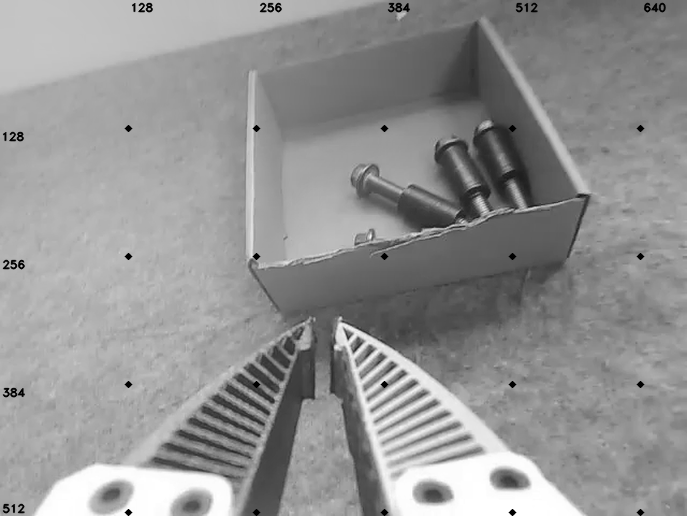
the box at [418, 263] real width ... 6 inches.
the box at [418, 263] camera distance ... 9 inches.
